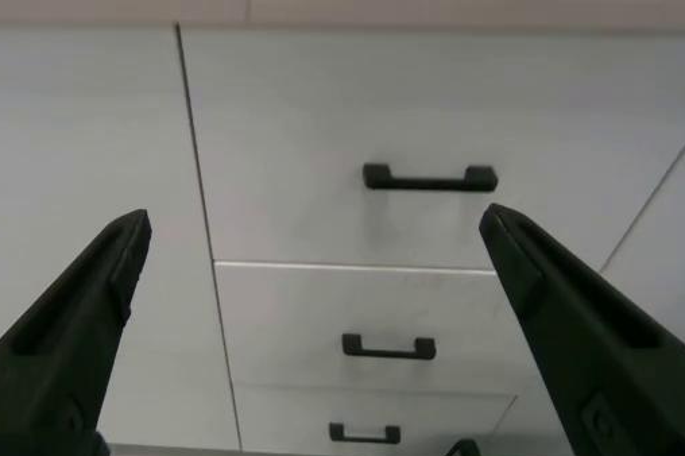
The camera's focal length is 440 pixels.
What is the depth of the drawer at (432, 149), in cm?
32.7
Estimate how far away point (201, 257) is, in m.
0.40
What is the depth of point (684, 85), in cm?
29.0
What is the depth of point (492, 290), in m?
0.42
